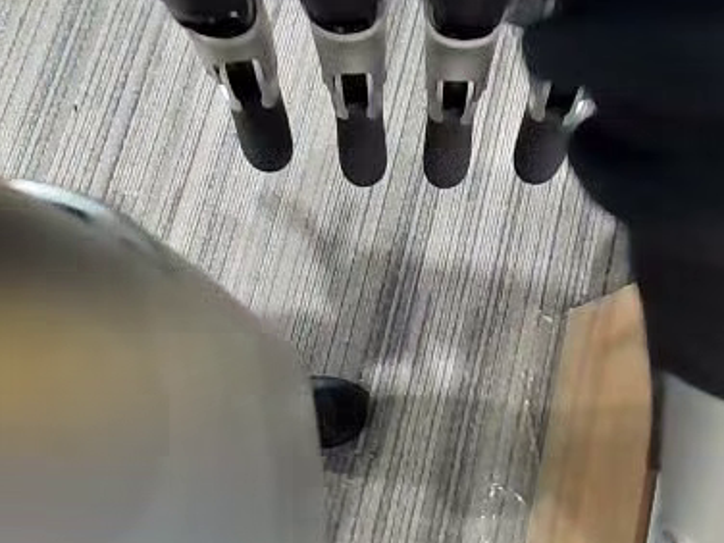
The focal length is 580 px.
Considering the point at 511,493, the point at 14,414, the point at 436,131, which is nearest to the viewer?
the point at 14,414

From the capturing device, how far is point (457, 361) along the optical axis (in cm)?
54.6

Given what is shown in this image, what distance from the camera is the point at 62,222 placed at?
0.147 m

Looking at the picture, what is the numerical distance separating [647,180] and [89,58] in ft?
2.150

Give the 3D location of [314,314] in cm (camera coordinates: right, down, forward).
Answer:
(-4.2, 4.1, 55.2)

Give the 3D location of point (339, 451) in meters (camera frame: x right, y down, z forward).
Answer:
(-0.019, 0.165, 0.528)

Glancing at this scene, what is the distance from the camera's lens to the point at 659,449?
84mm

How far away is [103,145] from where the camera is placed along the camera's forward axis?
591mm

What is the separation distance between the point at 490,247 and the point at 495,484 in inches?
9.07

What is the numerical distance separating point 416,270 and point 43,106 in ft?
1.256

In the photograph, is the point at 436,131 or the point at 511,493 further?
the point at 511,493

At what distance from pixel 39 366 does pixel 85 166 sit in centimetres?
50.9

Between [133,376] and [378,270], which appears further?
[378,270]

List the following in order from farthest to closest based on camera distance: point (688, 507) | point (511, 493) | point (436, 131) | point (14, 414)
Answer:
point (511, 493)
point (436, 131)
point (14, 414)
point (688, 507)

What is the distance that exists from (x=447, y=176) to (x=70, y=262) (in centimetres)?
10.7

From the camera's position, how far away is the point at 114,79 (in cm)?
61.0

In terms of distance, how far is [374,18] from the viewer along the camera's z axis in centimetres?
14.2

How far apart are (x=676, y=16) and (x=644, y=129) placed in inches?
0.49

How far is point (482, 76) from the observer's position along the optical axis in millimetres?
148

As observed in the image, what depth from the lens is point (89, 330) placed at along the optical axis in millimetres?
140

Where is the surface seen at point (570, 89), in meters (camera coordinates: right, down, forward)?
(0.027, -0.024, 0.075)

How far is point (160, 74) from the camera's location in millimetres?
611

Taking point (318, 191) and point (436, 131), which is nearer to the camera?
point (436, 131)
